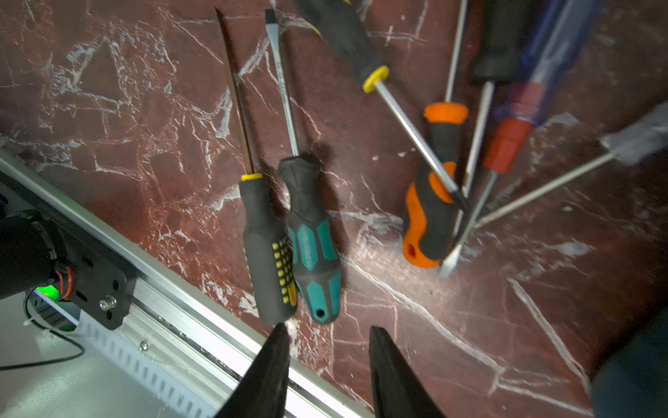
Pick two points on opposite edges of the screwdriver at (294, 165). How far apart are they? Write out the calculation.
Physical size ≈ 2.4 cm
Edges: (278, 168), (320, 163)
Apparent size = √((320 − 278)² + (168 − 163)²) = 42 px
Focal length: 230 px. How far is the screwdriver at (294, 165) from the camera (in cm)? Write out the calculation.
Distance = focal length × physical size ÷ apparent size = 230 × 2.4 ÷ 42 = 13.1 cm
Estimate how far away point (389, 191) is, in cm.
14.5
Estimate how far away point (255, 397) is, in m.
0.062
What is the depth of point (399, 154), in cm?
13.9
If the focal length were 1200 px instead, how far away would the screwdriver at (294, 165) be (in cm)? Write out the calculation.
Distance = focal length × physical size ÷ apparent size = 1200 × 2.4 ÷ 42 = 68.6 cm
